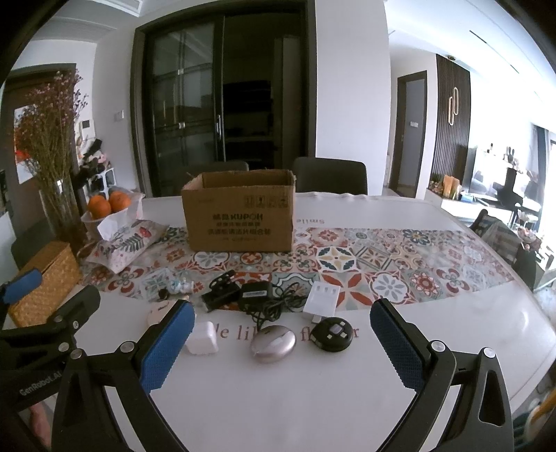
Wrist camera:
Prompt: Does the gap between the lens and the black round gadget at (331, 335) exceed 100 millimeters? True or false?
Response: True.

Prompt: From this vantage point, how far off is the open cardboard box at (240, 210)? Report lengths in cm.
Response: 41.4 centimeters.

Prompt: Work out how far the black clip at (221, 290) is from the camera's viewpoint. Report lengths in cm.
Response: 33.2 centimeters.

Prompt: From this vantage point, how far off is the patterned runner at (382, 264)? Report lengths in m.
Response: 0.428 meters.

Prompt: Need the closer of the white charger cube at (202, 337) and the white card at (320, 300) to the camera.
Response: The white charger cube.

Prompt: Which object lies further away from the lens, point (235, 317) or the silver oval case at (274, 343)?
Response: Point (235, 317).

